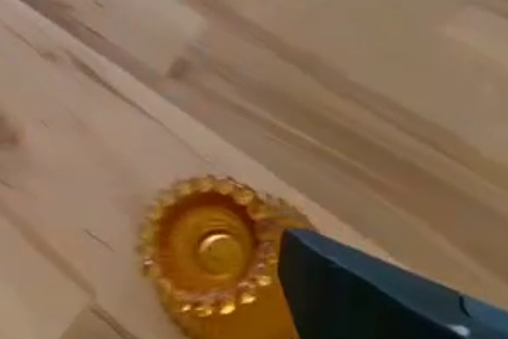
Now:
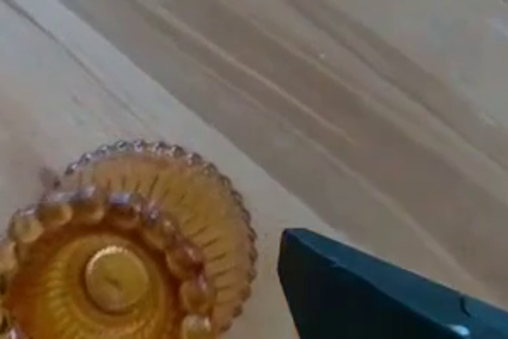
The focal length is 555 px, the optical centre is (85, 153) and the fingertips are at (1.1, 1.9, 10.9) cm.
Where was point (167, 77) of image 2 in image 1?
[247, 146]
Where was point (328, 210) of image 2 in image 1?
[371, 232]
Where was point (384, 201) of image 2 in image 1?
[415, 223]
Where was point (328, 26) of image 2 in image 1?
[361, 101]
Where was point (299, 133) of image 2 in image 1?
[349, 179]
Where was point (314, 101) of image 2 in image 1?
[358, 156]
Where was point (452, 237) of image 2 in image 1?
[472, 247]
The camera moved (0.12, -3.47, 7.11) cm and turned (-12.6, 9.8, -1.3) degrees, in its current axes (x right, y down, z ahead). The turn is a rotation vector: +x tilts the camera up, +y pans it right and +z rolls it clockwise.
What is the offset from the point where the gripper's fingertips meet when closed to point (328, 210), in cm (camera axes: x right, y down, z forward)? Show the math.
Match in image 1: (371, 232)
Lens distortion: small
With the camera's turn undone = (371, 232) rotated by (12.6, -9.8, 1.3) degrees = (257, 113)
Parallax in y = 113 - 210 = -97 px
Pixels from centre = 113 - 153 = -40 px
Depth = (focal length * move down - pixels from centre * move ahead) / parallax = (555 * (-3.47) - (-40) * 7.11) / (-97) = (-1925.85 - (-284.4)) / (-97) = -1641.45 / (-97) = 16.9 cm
Right of the camera = (x - centre x) * depth / focal length = (328 - 85) * 16.9 / 555 = 7.4 cm
Down from the camera = (y - centre y) * depth / focal length = (210 - 153) * 16.9 / 555 = 1.7 cm
From the fingertips = (right, down, depth) - fingertips = (7.4, 1.7, 16.9) - (1.1, 1.9, 10.9) = (6.3, -0.2, 6.0) cm
Is that point where the fingertips would close? no
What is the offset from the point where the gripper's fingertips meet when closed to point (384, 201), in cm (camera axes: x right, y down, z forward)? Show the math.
Match in image 1: (415, 223)
Lens distortion: small
With the camera's turn undone = (415, 223) rotated by (12.6, -9.8, 1.3) degrees = (296, 105)
Parallax in y = 105 - 201 = -96 px
Pixels from centre = 105 - 153 = -48 px
Depth = (focal length * move down - pixels from centre * move ahead) / parallax = (555 * (-3.47) - (-48) * 7.11) / (-96) = (-1925.85 - (-341.28)) / (-96) = -1584.57 / (-96) = 16.5 cm
Right of the camera = (x - centre x) * depth / focal length = (384 - 85) * 16.5 / 555 = 8.9 cm
Down from the camera = (y - centre y) * depth / focal length = (201 - 153) * 16.5 / 555 = 1.4 cm
From the fingertips = (right, down, depth) - fingertips = (8.9, 1.4, 16.5) - (1.1, 1.9, 10.9) = (7.8, -0.5, 5.6) cm
Is that point where the fingertips would close? no
